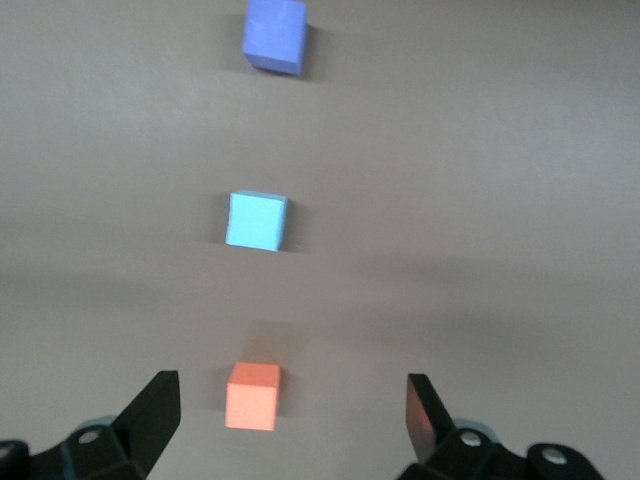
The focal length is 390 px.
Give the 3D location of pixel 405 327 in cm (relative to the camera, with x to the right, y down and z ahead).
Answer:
(11.7, 12.1, 54.4)

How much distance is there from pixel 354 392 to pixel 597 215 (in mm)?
416

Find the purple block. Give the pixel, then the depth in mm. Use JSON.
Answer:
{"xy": [274, 35], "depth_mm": 413}

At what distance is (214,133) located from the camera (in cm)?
48.8

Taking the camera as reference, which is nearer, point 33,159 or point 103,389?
point 33,159

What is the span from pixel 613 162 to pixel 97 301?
28.25 inches

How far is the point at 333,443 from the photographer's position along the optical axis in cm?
57.8

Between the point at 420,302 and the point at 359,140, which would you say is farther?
the point at 420,302

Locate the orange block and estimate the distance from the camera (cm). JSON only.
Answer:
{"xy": [252, 395], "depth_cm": 49.8}

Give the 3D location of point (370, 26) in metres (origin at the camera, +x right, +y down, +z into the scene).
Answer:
(0.058, -0.262, 0.467)

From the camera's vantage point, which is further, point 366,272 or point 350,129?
point 366,272

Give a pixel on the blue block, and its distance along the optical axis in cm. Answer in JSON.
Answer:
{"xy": [256, 220], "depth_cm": 44.8}

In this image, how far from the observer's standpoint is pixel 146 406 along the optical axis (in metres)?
0.122

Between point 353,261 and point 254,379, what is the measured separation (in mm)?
205

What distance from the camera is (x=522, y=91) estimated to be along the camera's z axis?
0.485m

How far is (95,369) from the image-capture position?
0.547 m

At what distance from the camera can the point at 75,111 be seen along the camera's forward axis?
0.479 m

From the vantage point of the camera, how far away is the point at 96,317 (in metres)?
0.532

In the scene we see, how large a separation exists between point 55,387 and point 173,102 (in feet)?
1.433

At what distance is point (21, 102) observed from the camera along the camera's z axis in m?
0.476
